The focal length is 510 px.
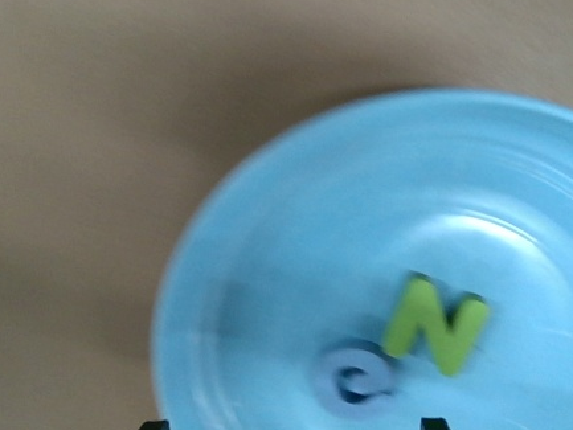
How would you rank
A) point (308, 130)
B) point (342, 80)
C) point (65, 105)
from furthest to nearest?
point (65, 105) > point (342, 80) > point (308, 130)

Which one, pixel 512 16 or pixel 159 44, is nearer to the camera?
pixel 512 16

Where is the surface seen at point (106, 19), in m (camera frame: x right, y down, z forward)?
(-0.061, -0.067, 0.185)

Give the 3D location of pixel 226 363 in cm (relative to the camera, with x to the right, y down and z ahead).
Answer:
(-2.2, 5.6, 19.2)

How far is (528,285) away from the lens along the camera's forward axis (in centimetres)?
17.2

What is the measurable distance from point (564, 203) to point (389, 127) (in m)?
0.064

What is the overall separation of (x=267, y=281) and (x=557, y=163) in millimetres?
104

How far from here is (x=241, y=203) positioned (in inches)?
6.60

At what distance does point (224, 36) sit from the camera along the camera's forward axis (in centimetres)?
17.9

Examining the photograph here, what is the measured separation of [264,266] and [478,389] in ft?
0.304

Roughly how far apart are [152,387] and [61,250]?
0.067 meters

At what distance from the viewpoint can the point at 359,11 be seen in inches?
6.65

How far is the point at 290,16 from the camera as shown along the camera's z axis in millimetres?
173

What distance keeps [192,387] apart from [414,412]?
0.085m

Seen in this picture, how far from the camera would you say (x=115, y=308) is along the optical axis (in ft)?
0.692

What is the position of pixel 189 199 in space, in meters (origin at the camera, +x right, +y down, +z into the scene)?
(-0.035, -0.006, 0.194)

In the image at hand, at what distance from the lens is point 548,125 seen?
0.146 m

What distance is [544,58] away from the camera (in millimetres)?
161

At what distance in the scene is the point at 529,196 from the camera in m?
0.162

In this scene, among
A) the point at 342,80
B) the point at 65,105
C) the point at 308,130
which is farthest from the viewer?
the point at 65,105

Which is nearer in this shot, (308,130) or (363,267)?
(308,130)

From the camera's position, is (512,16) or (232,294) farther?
(232,294)

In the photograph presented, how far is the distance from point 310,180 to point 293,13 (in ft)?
0.181
